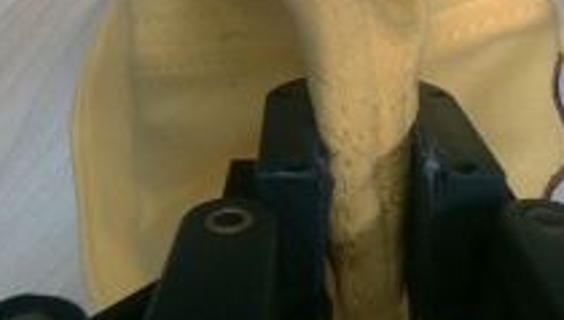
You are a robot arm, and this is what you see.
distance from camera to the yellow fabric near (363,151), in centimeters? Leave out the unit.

9

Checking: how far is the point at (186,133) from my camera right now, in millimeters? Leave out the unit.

144

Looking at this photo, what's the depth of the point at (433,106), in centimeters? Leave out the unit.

10

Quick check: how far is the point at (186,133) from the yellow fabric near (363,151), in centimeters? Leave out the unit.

7

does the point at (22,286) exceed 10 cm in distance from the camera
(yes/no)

yes

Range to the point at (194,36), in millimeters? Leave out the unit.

130

